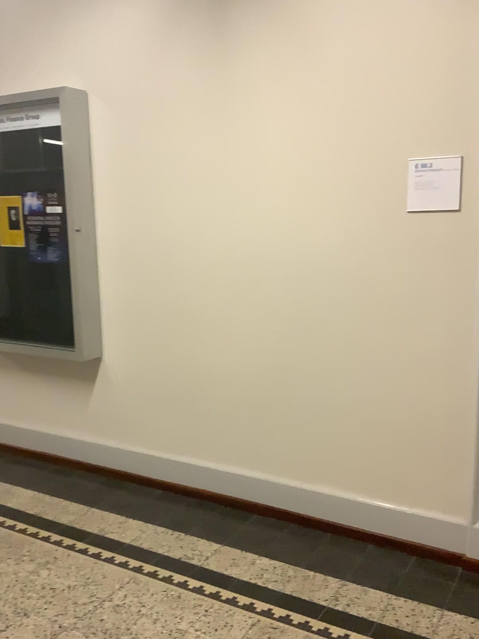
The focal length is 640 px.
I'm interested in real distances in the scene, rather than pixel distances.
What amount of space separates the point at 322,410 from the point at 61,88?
2.28 metres

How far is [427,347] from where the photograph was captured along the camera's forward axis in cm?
278

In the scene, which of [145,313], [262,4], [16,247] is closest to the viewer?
[262,4]

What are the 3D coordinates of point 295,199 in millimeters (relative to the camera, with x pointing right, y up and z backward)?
(260, 557, -2989)

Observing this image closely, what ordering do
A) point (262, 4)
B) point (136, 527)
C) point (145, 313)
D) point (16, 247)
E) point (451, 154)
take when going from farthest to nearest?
point (16, 247)
point (145, 313)
point (136, 527)
point (262, 4)
point (451, 154)

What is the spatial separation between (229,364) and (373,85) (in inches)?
58.7

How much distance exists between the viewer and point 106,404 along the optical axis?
12.4 feet

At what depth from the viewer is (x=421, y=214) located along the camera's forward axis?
8.87 ft

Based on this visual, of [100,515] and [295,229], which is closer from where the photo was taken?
[295,229]

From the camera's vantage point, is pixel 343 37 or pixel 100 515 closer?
pixel 343 37

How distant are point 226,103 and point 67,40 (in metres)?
1.10

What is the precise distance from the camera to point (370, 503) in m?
3.02

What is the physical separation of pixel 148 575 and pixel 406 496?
3.96ft

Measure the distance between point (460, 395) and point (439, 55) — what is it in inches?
54.6

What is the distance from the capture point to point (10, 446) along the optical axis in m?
4.27

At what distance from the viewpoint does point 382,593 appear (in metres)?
2.59

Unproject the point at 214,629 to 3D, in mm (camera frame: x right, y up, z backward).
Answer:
(-93, -1153, -2375)

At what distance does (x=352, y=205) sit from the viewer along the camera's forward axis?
2.86 meters

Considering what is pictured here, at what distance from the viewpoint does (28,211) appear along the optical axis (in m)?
3.78

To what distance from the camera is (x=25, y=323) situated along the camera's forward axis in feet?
12.9

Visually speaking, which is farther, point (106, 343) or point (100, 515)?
point (106, 343)

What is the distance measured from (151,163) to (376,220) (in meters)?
1.26

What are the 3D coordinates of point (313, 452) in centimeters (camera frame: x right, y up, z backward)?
(36, -65, -314)
